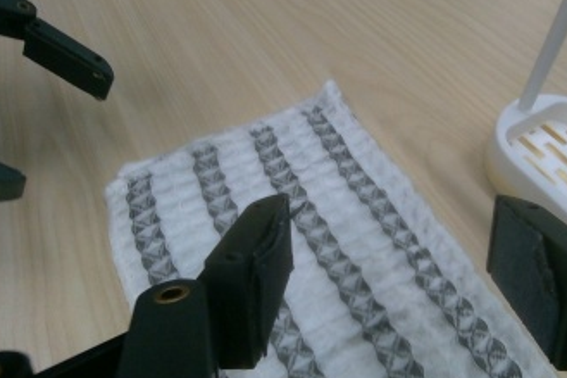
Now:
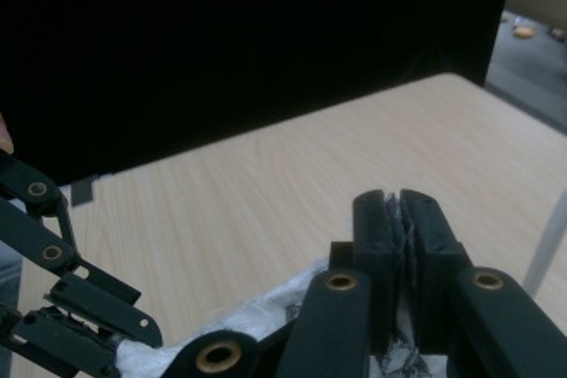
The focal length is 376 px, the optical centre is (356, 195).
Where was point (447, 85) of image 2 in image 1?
out of view
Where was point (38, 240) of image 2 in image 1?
moved
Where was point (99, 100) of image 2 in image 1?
out of view
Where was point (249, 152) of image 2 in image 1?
out of view
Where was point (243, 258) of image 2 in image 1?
[203, 35]
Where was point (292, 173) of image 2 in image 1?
out of view
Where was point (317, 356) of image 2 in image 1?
on the gripper
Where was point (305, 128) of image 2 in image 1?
out of view
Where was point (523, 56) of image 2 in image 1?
out of view
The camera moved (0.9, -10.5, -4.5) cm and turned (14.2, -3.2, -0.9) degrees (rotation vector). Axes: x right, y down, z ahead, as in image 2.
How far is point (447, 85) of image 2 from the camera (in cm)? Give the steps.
Same point in image 1: out of view, so can't triangulate
Depth by eye ~ 57.9 cm
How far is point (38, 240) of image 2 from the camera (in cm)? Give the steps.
Same point in image 1: it moved, so can't triangulate
Depth by eye ~ 12.2 cm
